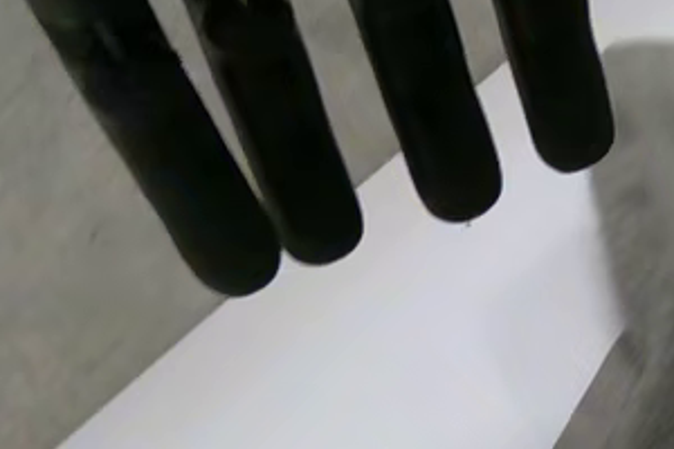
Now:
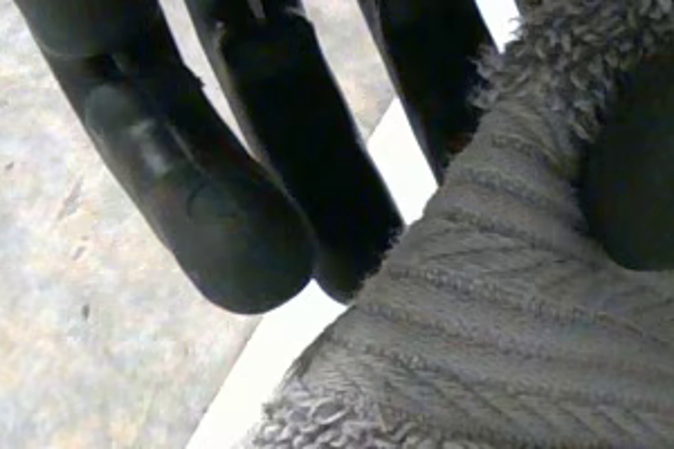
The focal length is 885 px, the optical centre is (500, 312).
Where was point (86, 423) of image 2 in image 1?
[63, 328]
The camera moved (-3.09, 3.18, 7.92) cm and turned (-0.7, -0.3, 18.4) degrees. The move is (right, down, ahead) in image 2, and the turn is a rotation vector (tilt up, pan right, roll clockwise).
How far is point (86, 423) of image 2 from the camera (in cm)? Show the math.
In image 1: (63, 328)
Lens distortion: small
With the camera's turn undone = (63, 328) rotated by (0.7, 0.3, -18.4) degrees = (95, 453)
Shift in y = 453 - 423 = 30 px
Pixels from centre = 453 - 312 = 141 px
Depth = (focal length · move down - pixels from centre · move ahead) / shift = (885 · 3.18 - 141 · 7.92) / 30 = (2814.3 - 1116.72) / 30 = 1697.58 / 30 = 56.6 cm
